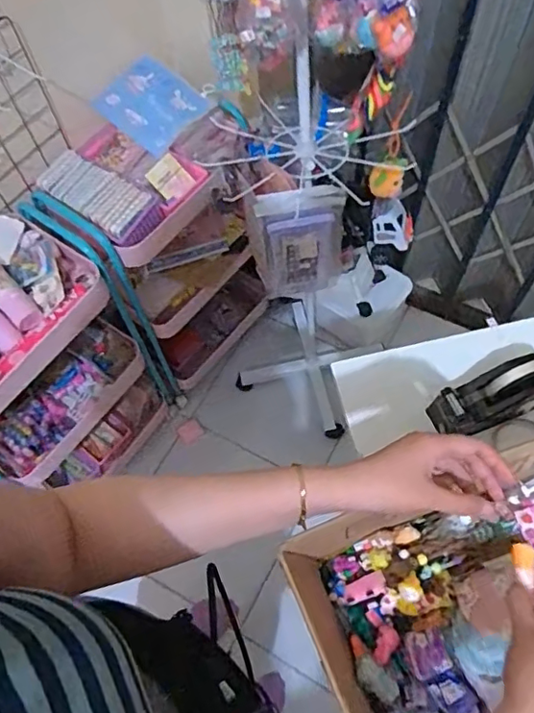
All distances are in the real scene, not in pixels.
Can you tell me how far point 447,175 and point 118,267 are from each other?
0.75 m

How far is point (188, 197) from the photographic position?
1.03 metres

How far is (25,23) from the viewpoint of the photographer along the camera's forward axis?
120.8 centimetres

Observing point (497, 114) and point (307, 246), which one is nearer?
point (307, 246)

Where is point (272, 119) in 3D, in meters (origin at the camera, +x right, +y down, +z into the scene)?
(0.010, -0.455, 1.068)

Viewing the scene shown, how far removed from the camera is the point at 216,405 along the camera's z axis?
60.60 inches

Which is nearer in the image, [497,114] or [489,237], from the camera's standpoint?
[497,114]

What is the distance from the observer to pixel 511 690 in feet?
1.26

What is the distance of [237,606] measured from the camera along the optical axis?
1.37 metres

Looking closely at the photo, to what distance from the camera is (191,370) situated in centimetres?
147.2

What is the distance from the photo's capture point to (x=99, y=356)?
1225 mm

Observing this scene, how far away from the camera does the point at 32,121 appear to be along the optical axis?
3.273 feet

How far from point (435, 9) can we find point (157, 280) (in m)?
0.78

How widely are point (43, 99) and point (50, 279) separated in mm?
322

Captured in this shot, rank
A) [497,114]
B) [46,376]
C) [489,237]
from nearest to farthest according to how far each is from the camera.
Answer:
[497,114] → [46,376] → [489,237]

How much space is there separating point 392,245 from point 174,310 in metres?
0.55

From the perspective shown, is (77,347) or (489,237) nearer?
(77,347)

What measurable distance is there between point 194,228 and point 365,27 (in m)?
0.70

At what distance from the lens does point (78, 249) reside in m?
1.01

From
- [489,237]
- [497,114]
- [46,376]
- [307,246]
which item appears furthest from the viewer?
[489,237]

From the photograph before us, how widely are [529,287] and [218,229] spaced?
2.595 feet

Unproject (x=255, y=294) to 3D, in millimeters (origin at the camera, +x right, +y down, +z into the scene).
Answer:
(-31, -174, 1558)

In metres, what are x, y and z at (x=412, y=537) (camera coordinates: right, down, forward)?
(0.158, 0.197, 0.604)
